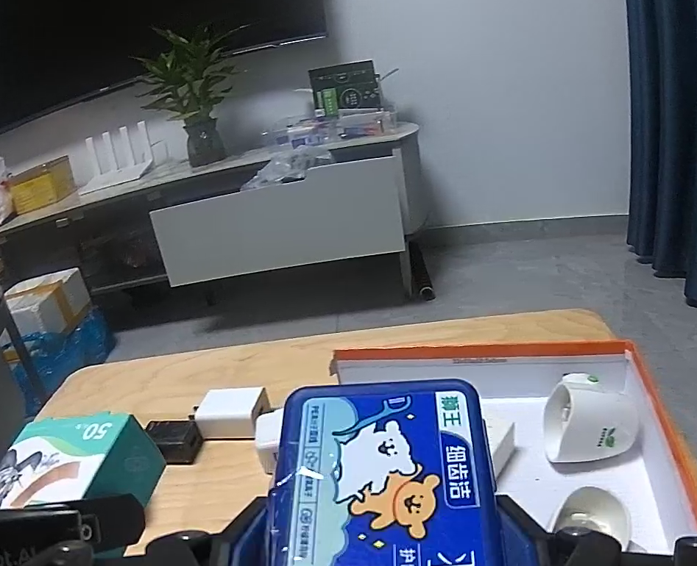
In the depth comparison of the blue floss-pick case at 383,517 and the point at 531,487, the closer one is the blue floss-pick case at 383,517.
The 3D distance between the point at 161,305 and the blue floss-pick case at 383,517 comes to 1.68 meters.
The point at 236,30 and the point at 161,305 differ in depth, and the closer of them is the point at 236,30.
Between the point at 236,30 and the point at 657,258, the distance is 1.31 meters.
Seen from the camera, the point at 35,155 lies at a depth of 1.62 meters.
